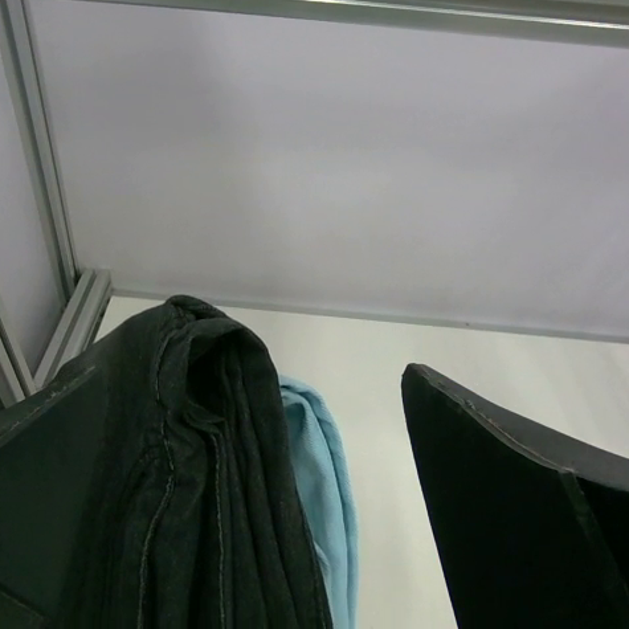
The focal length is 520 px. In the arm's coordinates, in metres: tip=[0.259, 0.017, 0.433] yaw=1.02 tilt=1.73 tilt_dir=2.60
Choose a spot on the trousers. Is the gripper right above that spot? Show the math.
Trousers: at (216, 497)
Spot straight below the gripper: (231, 587)
Gap right in the image: about -0.009 m
Gap up in the image: about 0.033 m
Image right, in the arm's axes = (cos(yaw), sin(yaw)) = (cos(1.02), sin(1.02)) = (0.523, 0.852)
Image up, in the arm's axes = (-sin(yaw), cos(yaw)) = (-0.852, 0.523)
Move = gap right * image right + gap up * image up = -0.009 * (0.523, 0.852) + 0.033 * (-0.852, 0.523) = (-0.033, 0.010) m
New position = tip + move = (0.259, 0.017) + (-0.033, 0.010) = (0.226, 0.027) m
Length of the move = sqrt((-0.033)^2 + 0.010^2) = 0.034 m
Lined up (within 0.02 m)? 0.034 >= 0.02, so no
